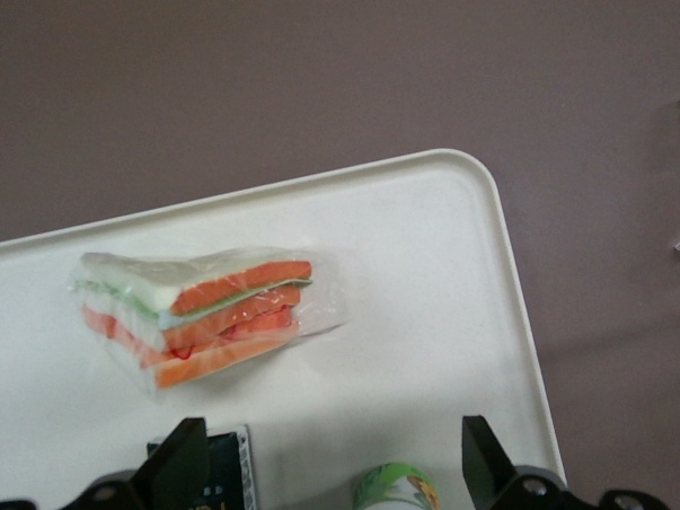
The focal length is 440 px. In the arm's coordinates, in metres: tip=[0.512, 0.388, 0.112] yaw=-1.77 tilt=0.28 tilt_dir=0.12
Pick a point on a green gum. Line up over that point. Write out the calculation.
Green gum: pixel (393, 503)
Going straight down, the gripper lands at: (369, 383)
Error right in the image ≈ 0.016 m
Error up in the image ≈ -0.046 m
Image right, in the arm's axes = (cos(yaw), sin(yaw)) = (cos(-1.77), sin(-1.77)) = (-0.198, -0.980)
Image up, in the arm's axes = (-sin(yaw), cos(yaw)) = (0.980, -0.198)
Move = error right × image right + error up × image up = 0.016 × (-0.198, -0.980) + (-0.046) × (0.980, -0.198) = (-0.048, -0.007) m
Target = tip + move = (0.512, 0.388) + (-0.048, -0.007) = (0.464, 0.381) m
Distance to move = √((-0.048)² + (-0.007)²) = 0.049 m
Already lined up (within 0.02 m)? 0.049 ≥ 0.02, so no
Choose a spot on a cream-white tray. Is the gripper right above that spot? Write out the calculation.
Cream-white tray: pixel (451, 283)
Going straight down, the gripper lands at: (369, 383)
Error right in the image ≈ 0.053 m
Error up in the image ≈ 0.061 m
Image right, in the arm's axes = (cos(yaw), sin(yaw)) = (cos(-1.77), sin(-1.77)) = (-0.198, -0.980)
Image up, in the arm's axes = (-sin(yaw), cos(yaw)) = (0.980, -0.198)
Move = error right × image right + error up × image up = 0.053 × (-0.198, -0.980) + 0.061 × (0.980, -0.198) = (0.049, -0.064) m
Target = tip + move = (0.512, 0.388) + (0.049, -0.064) = (0.561, 0.324) m
Distance to move = √(0.049² + (-0.064)²) = 0.081 m
Lined up (within 0.02 m)? 0.081 ≥ 0.02, so no
